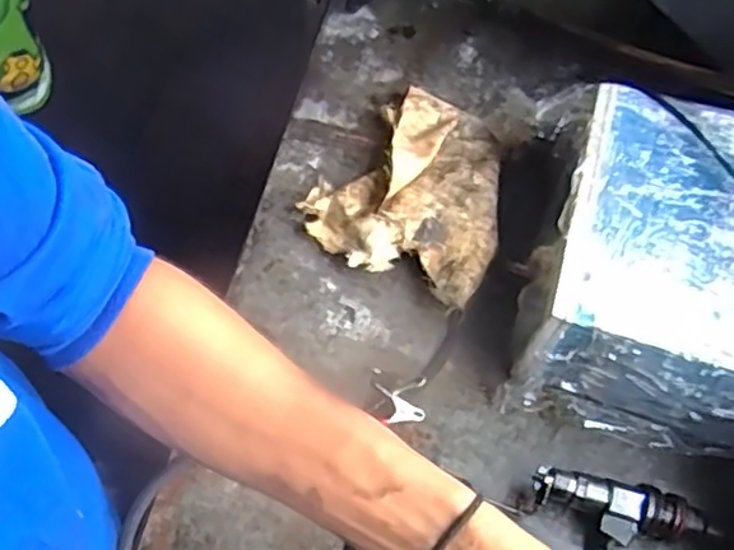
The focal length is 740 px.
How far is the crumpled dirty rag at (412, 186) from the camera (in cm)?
70.7
